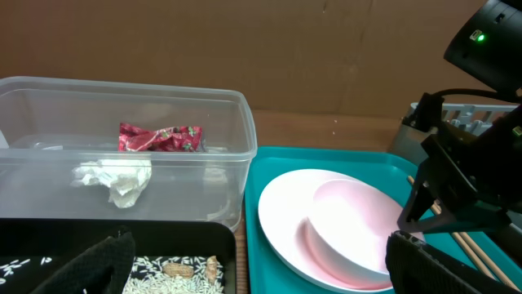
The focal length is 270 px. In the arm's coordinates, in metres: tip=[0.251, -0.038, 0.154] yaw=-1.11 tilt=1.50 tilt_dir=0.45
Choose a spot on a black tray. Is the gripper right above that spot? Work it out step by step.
Black tray: pixel (35, 238)
Going straight down, the gripper lands: below the picture
Error right in the picture: about -0.187 m
Error up in the picture: about 0.100 m
Picture right, in the arm's axes = (cos(yaw), sin(yaw)) = (cos(-1.11), sin(-1.11)) = (0.445, -0.896)
Picture up, in the arm's axes = (-sin(yaw), cos(yaw)) = (0.896, 0.445)
Move = error right * picture right + error up * picture up = -0.187 * (0.445, -0.896) + 0.100 * (0.896, 0.445) = (0.006, 0.212) m
New position = tip + move = (0.251, -0.038) + (0.006, 0.212) = (0.257, 0.174) m
Length of the move = sqrt(0.006^2 + 0.212^2) = 0.212 m
Lined up (within 0.02 m)? 0.212 >= 0.02, so no
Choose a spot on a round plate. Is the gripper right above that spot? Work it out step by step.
Round plate: pixel (287, 194)
Going straight down, the gripper lands: below the picture
Error right in the picture: about 0.056 m
Error up in the picture: about 0.207 m
Picture right, in the arm's axes = (cos(yaw), sin(yaw)) = (cos(-1.11), sin(-1.11)) = (0.445, -0.896)
Picture up, in the arm's axes = (-sin(yaw), cos(yaw)) = (0.896, 0.445)
Move = error right * picture right + error up * picture up = 0.056 * (0.445, -0.896) + 0.207 * (0.896, 0.445) = (0.210, 0.042) m
New position = tip + move = (0.251, -0.038) + (0.210, 0.042) = (0.461, 0.004) m
Length of the move = sqrt(0.210^2 + 0.042^2) = 0.214 m
Lined up (within 0.02 m)? 0.214 >= 0.02, so no
